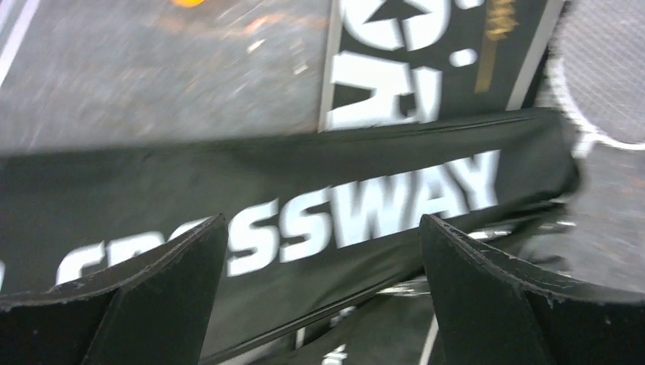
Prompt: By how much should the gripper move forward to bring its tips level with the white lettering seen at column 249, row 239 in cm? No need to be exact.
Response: approximately 5 cm

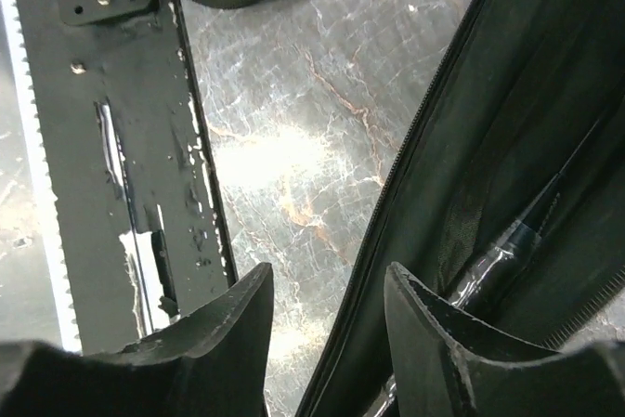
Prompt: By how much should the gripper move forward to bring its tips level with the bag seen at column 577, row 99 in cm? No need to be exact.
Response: approximately 12 cm

